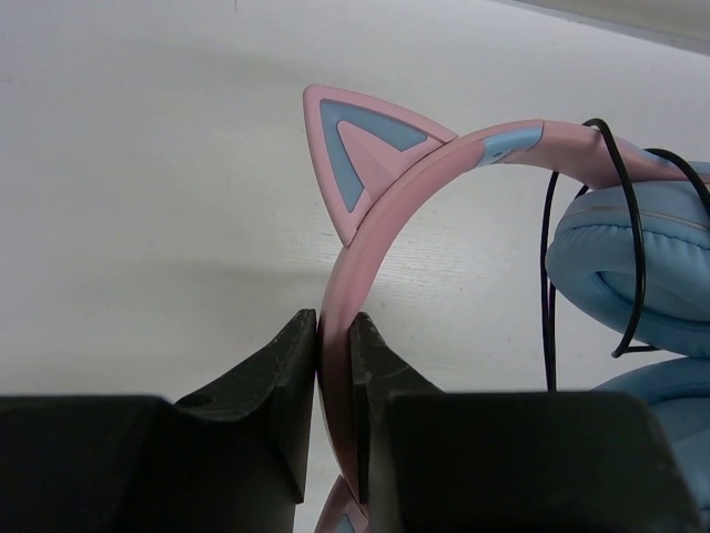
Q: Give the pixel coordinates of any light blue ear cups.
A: [626, 272]
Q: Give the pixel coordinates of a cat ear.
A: [358, 154]
